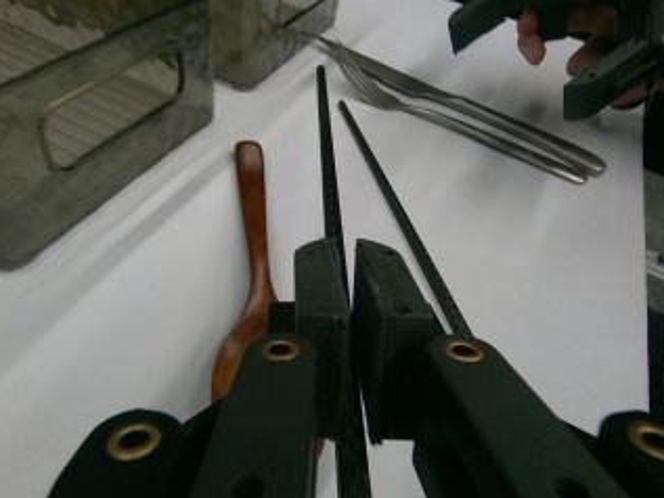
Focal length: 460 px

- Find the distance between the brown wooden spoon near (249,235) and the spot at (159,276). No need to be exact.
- That's roughly 4 cm.
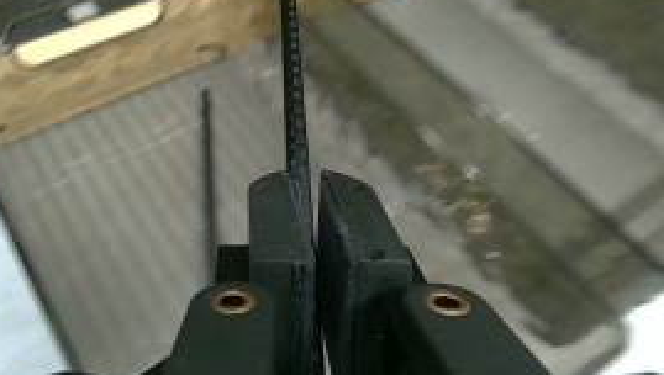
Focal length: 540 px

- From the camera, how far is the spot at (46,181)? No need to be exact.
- Estimated at 26 cm.
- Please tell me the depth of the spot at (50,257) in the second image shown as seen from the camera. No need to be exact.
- Somewhere near 24 cm.
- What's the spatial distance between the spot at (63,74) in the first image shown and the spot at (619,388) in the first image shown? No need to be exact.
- Around 26 cm.
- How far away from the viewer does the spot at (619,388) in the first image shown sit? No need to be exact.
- Roughly 21 cm.
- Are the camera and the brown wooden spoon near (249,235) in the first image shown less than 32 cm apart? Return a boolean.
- True
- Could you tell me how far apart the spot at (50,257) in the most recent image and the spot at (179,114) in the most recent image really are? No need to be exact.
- Around 11 cm.
